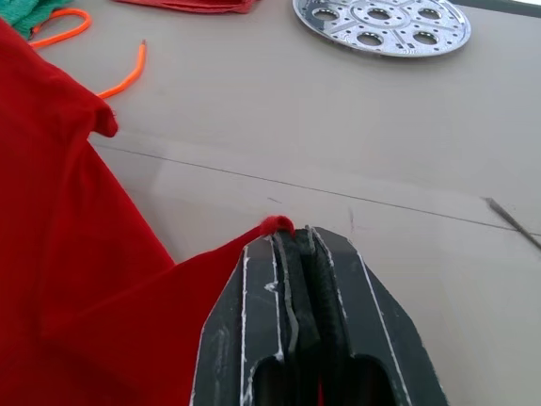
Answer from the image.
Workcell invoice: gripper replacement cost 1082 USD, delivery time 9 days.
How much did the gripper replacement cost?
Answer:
1082 USD
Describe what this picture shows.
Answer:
A dark gripper holds the edge of a red cloth over a pale surface, with an orange cord, some green fabric, more red fabric and a perforated metal disc further back.
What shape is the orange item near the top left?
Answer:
It is long, thin and curved, like a cord.
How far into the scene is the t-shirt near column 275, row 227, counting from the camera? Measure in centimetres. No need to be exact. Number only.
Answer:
10
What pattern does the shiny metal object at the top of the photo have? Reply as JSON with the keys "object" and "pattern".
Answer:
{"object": "shiny metal disc", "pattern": "large round holes with many small holes between them"}
